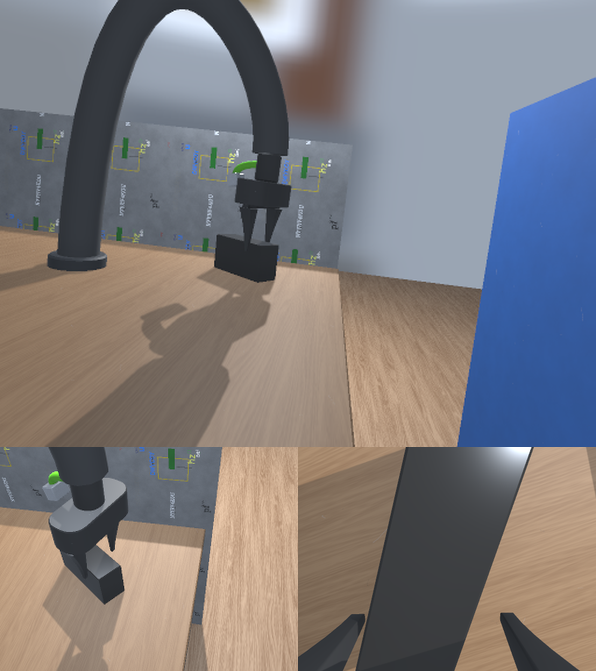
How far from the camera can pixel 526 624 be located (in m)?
0.181

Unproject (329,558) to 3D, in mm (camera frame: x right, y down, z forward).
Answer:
(-80, 0, 167)

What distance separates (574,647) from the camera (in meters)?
0.186

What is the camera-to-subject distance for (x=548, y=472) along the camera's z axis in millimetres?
152

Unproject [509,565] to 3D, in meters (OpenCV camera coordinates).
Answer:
(0.043, 0.004, 0.169)

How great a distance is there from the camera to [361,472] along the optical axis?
0.500ft

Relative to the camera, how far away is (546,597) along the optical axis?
175mm

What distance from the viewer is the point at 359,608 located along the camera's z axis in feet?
0.582

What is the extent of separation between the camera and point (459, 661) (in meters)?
0.189

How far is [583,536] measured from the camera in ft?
0.535

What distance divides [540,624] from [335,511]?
163mm

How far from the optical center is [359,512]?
0.522 feet

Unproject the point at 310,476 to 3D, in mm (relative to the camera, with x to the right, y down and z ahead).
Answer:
(-85, -51, 153)
